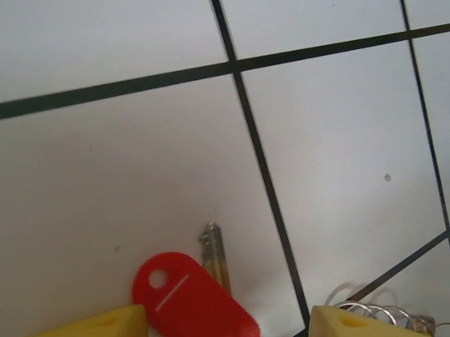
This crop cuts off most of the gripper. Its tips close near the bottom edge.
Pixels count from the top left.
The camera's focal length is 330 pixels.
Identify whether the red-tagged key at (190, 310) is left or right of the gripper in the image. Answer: Looks like left.
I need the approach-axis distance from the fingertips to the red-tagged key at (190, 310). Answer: Something like 0.6 centimetres.
